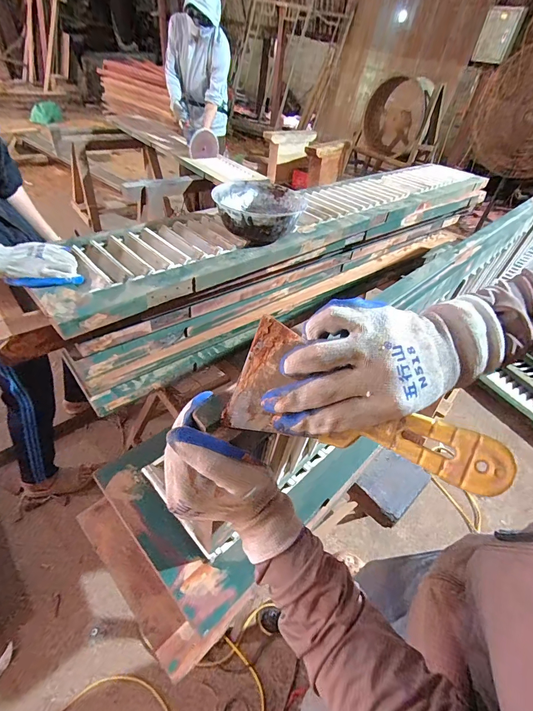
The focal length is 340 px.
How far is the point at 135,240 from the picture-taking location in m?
0.74

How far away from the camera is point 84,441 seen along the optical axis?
1431mm

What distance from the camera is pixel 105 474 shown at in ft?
4.39

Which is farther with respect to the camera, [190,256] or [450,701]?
[190,256]

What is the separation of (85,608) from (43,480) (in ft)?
1.48

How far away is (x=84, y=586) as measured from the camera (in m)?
1.09

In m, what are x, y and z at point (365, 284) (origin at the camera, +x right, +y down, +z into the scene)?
(0.362, -0.260, 1.255)

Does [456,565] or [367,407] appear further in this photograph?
[456,565]

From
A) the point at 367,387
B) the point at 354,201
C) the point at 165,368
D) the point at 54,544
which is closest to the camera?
the point at 367,387

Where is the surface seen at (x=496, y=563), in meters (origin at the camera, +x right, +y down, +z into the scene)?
(0.175, 0.158, 0.262)

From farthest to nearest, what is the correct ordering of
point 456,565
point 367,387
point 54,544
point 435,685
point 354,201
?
point 54,544 → point 354,201 → point 456,565 → point 435,685 → point 367,387

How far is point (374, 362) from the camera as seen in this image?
22.7 centimetres

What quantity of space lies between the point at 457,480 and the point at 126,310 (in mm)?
540

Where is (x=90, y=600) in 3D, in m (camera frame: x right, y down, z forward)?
(-0.547, 0.762, 1.072)

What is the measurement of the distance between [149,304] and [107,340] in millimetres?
165

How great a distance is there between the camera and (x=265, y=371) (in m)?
0.29

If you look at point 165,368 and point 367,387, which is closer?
point 367,387

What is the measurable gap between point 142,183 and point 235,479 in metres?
1.81

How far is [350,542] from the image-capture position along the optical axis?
1.27 m

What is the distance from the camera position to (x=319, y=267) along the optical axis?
1065 mm

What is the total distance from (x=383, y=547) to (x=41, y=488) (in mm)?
1267

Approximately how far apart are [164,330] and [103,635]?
0.94 m

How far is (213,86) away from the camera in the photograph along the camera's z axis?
79.51 inches
